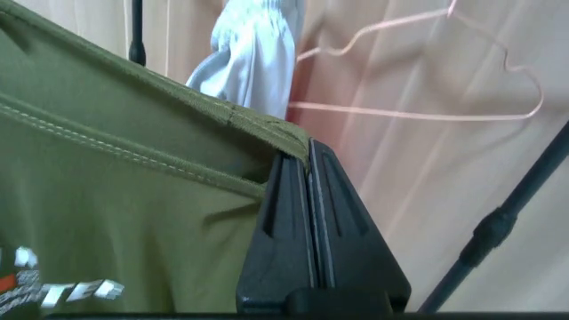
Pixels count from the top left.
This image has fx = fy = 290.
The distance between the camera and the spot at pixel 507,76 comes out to 40 centimetres.
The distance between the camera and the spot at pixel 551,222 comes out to 48 centimetres.
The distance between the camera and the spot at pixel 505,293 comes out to 56 centimetres.
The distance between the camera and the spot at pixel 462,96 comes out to 43 centimetres.
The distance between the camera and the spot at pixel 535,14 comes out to 36 centimetres.
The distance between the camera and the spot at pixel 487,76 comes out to 41 centimetres.
